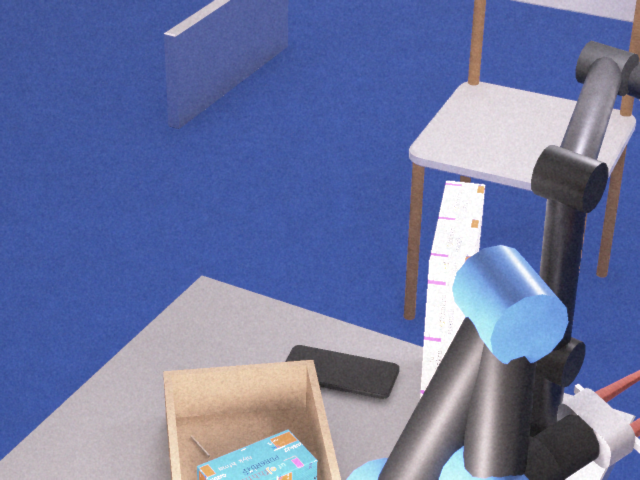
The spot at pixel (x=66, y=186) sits 12.8 ft from the camera.
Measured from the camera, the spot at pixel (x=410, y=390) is 6.4 ft away.
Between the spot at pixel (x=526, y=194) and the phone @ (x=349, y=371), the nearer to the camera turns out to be the phone @ (x=349, y=371).
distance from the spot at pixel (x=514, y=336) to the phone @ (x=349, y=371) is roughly 1.9 ft
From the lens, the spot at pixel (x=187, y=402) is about 6.2 ft away.
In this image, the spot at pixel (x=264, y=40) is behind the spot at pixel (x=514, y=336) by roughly 10.2 ft.
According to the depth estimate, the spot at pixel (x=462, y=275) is 4.8 ft from the camera.
